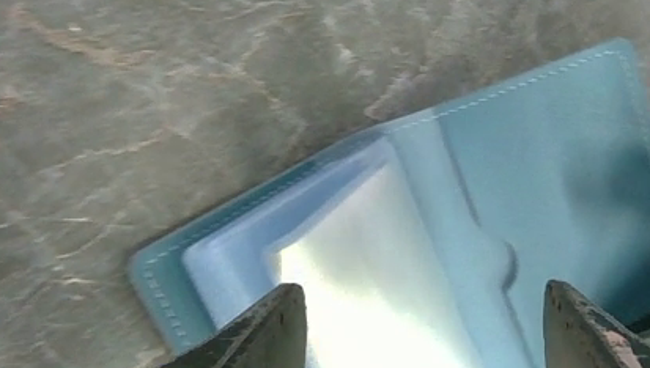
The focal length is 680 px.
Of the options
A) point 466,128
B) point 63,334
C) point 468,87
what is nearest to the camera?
point 63,334

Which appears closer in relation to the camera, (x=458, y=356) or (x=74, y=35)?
(x=74, y=35)

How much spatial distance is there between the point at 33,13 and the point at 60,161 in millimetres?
34

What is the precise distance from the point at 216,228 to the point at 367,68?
6.9cm

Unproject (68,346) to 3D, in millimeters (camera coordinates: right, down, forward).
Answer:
(-60, 39, 170)

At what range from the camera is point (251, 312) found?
0.412ft

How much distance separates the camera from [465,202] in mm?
202

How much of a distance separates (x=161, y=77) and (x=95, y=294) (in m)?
0.056

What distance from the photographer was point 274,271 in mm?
178

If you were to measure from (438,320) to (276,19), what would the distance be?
10.0 cm

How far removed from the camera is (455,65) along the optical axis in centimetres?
22.6

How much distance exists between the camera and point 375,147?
0.198m

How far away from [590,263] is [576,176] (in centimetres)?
2.8

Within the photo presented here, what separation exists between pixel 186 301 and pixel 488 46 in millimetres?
132

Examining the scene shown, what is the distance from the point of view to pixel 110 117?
17.5cm

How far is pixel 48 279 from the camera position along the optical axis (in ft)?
0.553

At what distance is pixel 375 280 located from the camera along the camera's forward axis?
193 millimetres

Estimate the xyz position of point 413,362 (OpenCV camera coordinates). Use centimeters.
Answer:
(2.6, 5.3, 19.8)

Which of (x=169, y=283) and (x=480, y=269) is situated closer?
(x=169, y=283)

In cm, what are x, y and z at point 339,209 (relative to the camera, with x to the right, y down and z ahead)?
(0.5, 0.7, 18.8)

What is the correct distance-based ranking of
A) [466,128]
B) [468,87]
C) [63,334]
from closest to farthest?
1. [63,334]
2. [466,128]
3. [468,87]

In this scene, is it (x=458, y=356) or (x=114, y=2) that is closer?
(x=114, y=2)

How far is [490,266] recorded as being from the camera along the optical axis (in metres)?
0.208
